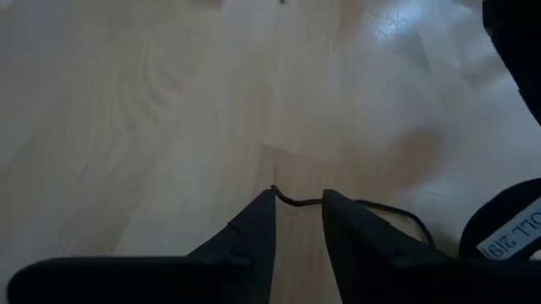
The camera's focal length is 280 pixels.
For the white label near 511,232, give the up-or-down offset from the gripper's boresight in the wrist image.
1.0 centimeters down.
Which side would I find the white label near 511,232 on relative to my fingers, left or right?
Right, judging by the image.
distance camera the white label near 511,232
Estimated at 10.5 centimeters.
